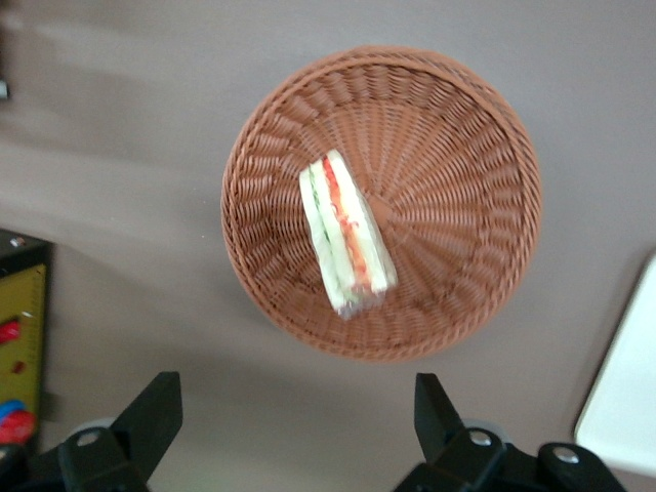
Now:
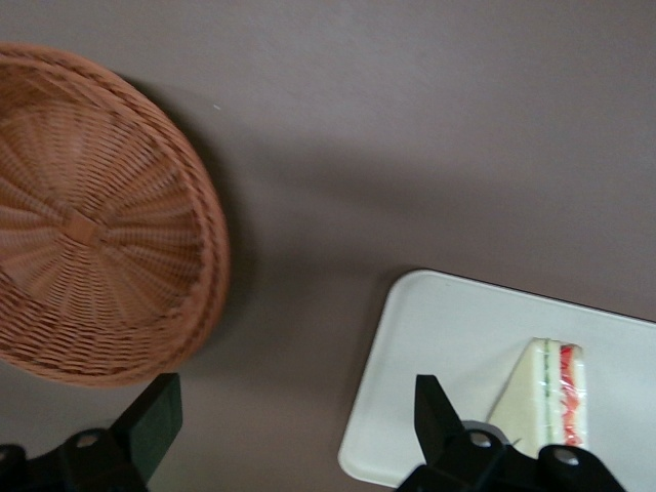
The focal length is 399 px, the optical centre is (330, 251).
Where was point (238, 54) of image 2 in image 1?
[536, 57]
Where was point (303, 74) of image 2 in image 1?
[592, 72]
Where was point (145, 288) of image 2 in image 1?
[420, 268]
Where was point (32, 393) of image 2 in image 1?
[275, 378]
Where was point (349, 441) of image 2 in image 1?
[586, 419]
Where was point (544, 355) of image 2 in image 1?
out of view
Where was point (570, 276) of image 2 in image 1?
out of view
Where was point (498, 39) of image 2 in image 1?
out of view
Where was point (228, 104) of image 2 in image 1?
[520, 99]
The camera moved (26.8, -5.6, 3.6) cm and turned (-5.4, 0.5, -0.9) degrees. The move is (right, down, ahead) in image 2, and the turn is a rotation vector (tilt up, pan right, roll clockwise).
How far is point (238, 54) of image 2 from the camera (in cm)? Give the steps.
Same point in image 1: (536, 57)
Lens distortion: small
Corrected for the turn = (536, 57) rotated by (5.4, -0.5, 0.9) degrees = (546, 13)
Shift in x = 546 - 238 = 308 px
Pixels from centre = 546 - 330 = 216 px
Depth = (focal length · move right - pixels from centre · move ahead) / shift = (399 · 26.8 - 216 · 3.6) / 308 = (10693.2 - 777.6) / 308 = 9915.6 / 308 = 32.2 cm
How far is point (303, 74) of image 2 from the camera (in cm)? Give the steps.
Same point in image 1: (592, 72)
Lens distortion: small
Corrected for the turn = (592, 72) rotated by (5.4, -0.5, 0.9) degrees = (603, 30)
Shift in x = 603 - 303 = 300 px
Pixels from centre = 603 - 330 = 273 px
Depth = (focal length · move right - pixels from centre · move ahead) / shift = (399 · 26.8 - 273 · 3.6) / 300 = (10693.2 - 982.8) / 300 = 9710.4 / 300 = 32.4 cm
